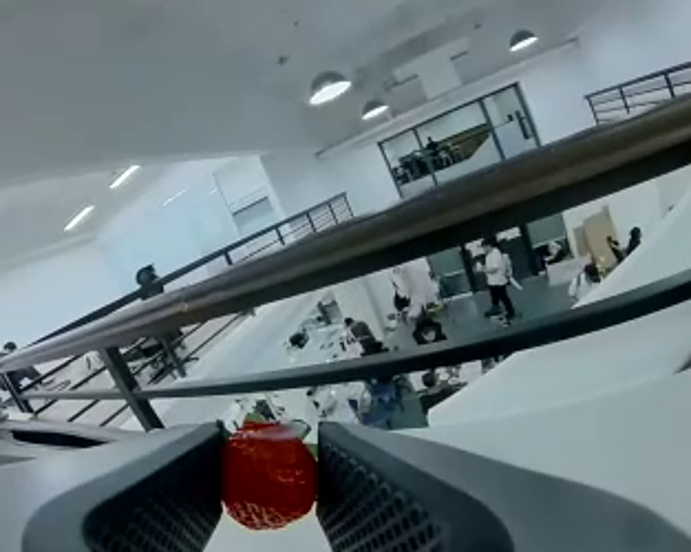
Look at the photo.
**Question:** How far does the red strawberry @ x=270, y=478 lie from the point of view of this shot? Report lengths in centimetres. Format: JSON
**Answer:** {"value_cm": 10}

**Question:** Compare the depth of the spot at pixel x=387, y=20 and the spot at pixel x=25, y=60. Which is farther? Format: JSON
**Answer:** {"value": "spot at pixel x=387, y=20"}

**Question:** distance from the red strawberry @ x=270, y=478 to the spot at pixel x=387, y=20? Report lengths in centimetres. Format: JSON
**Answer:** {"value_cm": 599}

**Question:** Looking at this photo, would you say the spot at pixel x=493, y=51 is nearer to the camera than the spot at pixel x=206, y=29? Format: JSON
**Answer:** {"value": false}

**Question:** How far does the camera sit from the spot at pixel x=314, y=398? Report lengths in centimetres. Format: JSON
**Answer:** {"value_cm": 472}

